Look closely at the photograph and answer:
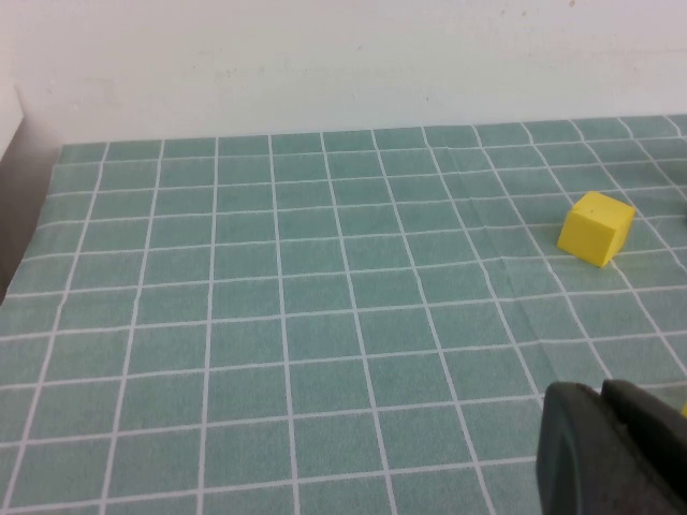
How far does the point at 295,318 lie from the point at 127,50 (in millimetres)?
291

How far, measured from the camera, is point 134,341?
41.1 centimetres

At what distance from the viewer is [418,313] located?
43.4 centimetres

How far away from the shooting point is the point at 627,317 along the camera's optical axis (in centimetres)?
43.4

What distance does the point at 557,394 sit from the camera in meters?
0.109

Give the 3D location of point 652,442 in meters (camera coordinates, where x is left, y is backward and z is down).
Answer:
(-0.044, -0.095, 0.026)

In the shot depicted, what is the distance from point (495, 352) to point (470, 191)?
0.594ft

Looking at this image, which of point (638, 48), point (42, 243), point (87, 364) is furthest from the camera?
point (638, 48)

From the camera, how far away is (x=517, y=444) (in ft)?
1.174

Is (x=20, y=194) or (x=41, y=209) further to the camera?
(x=20, y=194)

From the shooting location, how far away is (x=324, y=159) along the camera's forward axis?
58.4 centimetres

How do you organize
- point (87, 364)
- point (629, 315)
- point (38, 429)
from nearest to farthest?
point (38, 429), point (87, 364), point (629, 315)

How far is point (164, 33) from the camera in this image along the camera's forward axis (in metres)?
0.548

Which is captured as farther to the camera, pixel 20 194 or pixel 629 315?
pixel 20 194

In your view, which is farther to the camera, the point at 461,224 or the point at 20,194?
the point at 20,194

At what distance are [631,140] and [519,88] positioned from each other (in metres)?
0.116

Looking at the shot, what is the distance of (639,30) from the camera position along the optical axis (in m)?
0.601

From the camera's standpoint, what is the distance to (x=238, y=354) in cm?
40.5

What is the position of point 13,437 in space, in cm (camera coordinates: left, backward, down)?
(18.1, -35.7, 9.4)

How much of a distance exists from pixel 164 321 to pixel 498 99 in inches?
15.17

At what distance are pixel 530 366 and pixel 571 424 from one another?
1.038ft

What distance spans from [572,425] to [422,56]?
1.763ft

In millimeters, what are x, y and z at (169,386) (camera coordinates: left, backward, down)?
(104, -385, 72)
